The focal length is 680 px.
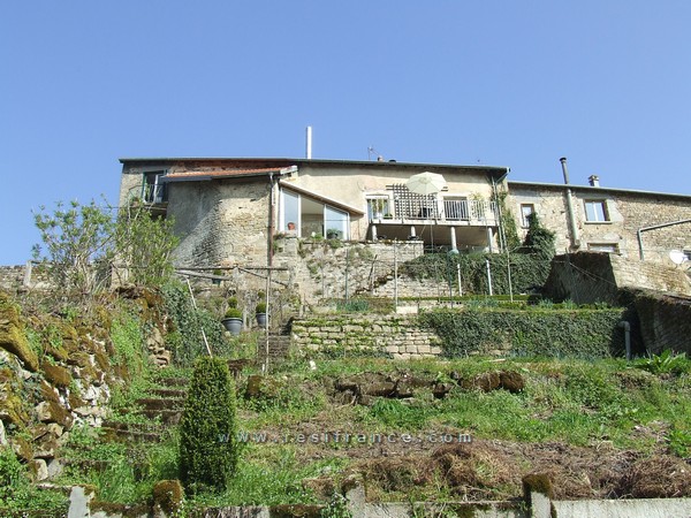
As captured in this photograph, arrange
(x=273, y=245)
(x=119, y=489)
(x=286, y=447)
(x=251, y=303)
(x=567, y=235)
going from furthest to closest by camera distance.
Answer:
(x=567, y=235) → (x=273, y=245) → (x=251, y=303) → (x=286, y=447) → (x=119, y=489)

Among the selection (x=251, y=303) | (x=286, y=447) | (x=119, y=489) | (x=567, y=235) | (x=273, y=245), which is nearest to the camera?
(x=119, y=489)

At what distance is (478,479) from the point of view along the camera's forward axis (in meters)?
7.32

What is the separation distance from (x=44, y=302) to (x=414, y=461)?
6.02 m

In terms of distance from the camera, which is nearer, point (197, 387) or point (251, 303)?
point (197, 387)

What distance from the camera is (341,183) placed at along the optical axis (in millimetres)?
28672

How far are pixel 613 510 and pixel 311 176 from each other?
75.6 ft

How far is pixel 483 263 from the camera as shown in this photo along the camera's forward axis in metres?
24.3

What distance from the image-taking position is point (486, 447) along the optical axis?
8203mm

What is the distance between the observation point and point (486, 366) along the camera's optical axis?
12586 mm

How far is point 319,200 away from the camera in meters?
26.5

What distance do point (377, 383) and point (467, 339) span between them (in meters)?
5.52

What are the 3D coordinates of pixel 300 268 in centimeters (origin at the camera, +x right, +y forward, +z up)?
(-156, 2327, -34)

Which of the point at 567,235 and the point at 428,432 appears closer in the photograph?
the point at 428,432

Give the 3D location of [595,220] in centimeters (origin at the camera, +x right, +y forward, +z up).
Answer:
(1123, 3045, 173)

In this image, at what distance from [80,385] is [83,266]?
3.22 meters

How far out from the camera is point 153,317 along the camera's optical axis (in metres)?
12.6

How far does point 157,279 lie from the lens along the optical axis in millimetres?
13977

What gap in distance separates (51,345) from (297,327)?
7.61 m

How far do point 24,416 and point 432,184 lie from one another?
1986cm

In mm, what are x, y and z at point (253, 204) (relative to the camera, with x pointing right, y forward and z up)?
(-3486, 25859, 2083)

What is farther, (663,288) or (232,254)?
(232,254)

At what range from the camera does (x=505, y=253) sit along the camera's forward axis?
83.5 ft
